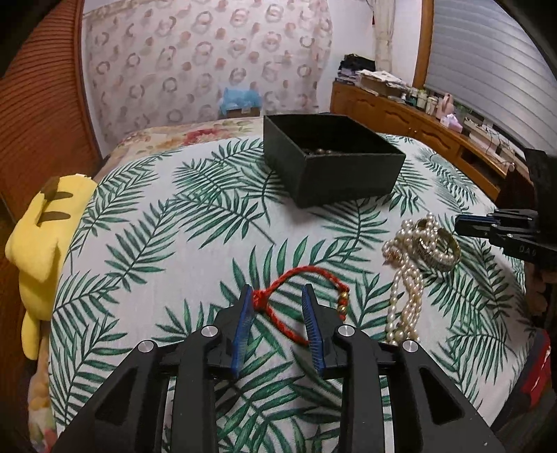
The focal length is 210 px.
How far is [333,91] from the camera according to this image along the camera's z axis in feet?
6.084

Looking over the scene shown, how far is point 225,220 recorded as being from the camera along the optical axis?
18.9cm

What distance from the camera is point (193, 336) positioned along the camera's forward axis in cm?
7.3

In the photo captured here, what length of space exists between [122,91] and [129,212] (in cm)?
202.3

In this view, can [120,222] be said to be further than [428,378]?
Yes

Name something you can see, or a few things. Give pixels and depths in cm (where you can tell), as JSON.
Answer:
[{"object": "cluttered wooden sideboard", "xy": [411, 115], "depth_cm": 113.2}, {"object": "yellow plush toy", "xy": [41, 237]}]

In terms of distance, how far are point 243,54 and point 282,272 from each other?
2099 millimetres

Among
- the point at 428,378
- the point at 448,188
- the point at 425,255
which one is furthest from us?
the point at 448,188

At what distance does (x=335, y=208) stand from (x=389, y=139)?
0.299m

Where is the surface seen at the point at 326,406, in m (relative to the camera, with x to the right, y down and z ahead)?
(0.028, 0.097, 0.092)

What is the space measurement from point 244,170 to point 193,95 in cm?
189.8

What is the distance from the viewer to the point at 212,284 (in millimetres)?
146

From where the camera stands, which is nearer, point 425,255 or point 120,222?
point 425,255

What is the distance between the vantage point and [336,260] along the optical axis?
16.5cm

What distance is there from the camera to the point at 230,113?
160.7cm

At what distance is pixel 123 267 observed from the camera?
0.147 meters

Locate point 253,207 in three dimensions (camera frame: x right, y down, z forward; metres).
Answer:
(-0.024, -0.029, 0.204)

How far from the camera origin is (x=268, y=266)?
159 millimetres
